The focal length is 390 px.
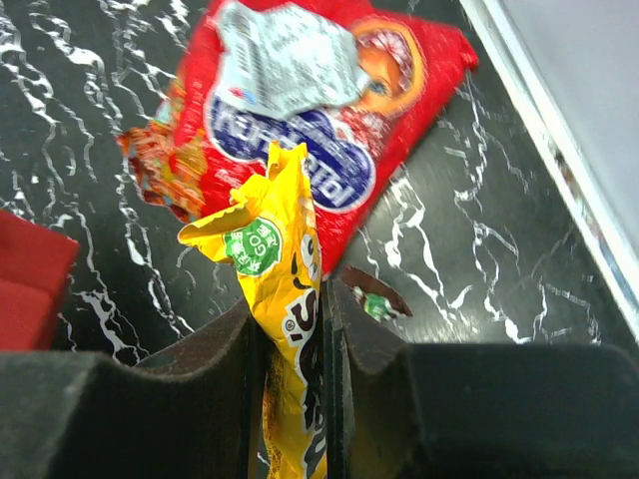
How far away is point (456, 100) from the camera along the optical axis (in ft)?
1.050

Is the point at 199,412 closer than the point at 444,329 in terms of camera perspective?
Yes

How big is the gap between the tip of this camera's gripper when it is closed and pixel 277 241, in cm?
5.2

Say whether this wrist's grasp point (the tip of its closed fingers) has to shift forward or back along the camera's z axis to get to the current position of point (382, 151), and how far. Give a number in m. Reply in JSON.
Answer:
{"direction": "forward", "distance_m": 0.115}

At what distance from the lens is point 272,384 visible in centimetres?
11.9

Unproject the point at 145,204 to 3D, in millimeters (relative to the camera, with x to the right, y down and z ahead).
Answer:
(-155, -35, 347)

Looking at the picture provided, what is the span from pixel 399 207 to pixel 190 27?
244 mm

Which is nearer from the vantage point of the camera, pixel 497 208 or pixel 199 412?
pixel 199 412

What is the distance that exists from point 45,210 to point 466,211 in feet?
1.225

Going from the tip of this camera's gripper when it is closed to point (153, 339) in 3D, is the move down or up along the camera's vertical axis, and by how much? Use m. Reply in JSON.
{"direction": "down", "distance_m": 0.068}

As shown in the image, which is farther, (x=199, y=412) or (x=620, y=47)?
(x=620, y=47)

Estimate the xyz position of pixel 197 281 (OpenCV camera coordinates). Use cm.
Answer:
(-10.7, 3.4, 34.0)

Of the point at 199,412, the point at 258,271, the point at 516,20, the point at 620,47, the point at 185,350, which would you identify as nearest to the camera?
the point at 199,412

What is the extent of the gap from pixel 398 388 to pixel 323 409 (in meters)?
0.096

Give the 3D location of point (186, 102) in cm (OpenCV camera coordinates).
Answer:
(-9.4, -9.9, 27.3)

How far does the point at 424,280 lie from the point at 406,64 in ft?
0.536

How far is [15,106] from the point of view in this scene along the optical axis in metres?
0.363

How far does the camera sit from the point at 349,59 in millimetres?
257

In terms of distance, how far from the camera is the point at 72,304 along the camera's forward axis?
35.2 cm

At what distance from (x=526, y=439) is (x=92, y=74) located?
431 millimetres

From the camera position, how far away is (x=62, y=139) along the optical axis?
357 mm

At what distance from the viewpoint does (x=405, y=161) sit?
12.74 inches

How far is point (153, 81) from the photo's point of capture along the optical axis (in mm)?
349

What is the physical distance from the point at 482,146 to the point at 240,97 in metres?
0.197

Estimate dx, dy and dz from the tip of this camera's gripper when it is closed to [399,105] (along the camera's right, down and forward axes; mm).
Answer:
(61, -108, 110)

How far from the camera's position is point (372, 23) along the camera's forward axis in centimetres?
26.4

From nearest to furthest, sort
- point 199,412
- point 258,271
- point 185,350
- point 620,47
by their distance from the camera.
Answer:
point 199,412 < point 185,350 < point 258,271 < point 620,47
